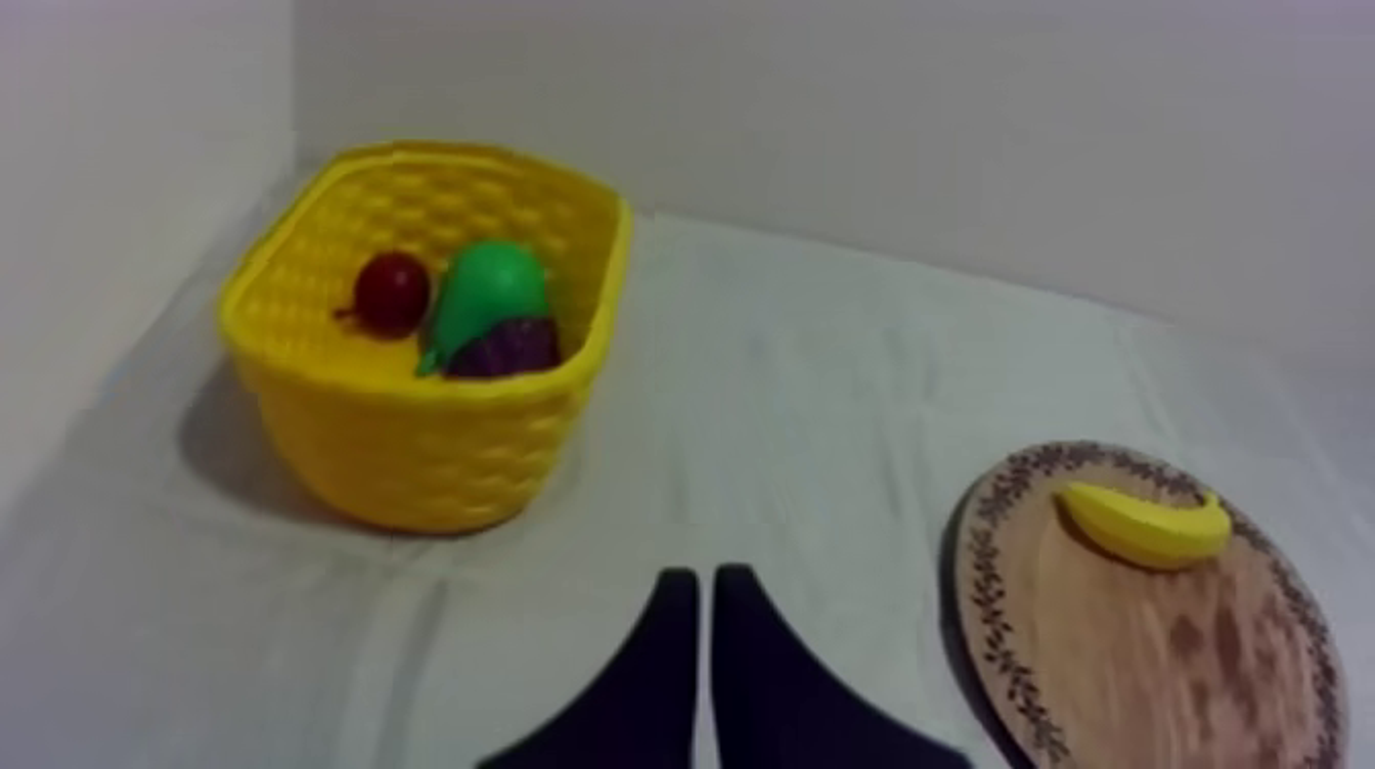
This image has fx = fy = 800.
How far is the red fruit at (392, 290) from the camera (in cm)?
48.4
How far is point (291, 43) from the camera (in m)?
0.576
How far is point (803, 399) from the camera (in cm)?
50.0
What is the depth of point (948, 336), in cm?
58.2
